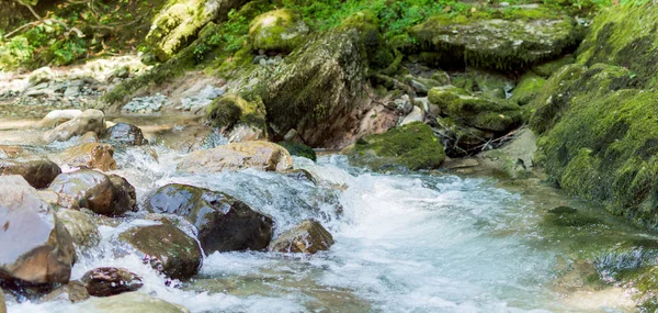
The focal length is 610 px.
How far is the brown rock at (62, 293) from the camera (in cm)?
365.4
